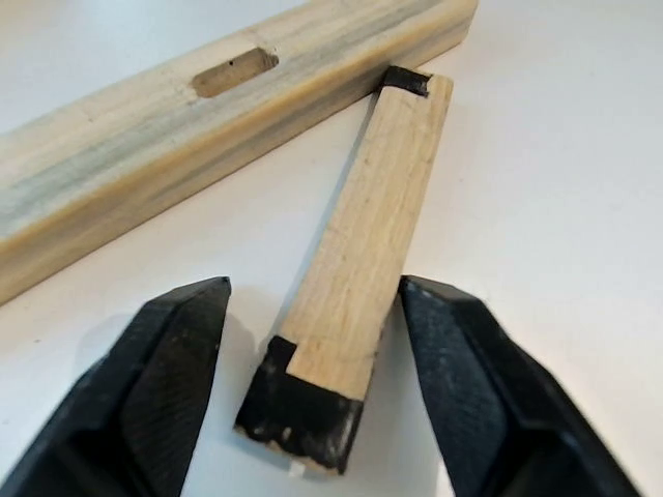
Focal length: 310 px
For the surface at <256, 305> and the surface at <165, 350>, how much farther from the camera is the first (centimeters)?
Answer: 4.1 cm.
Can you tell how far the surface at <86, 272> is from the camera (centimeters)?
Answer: 10.6 cm.
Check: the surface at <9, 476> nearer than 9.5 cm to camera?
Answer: Yes.
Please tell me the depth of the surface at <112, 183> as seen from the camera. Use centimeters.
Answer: 9.4 cm.
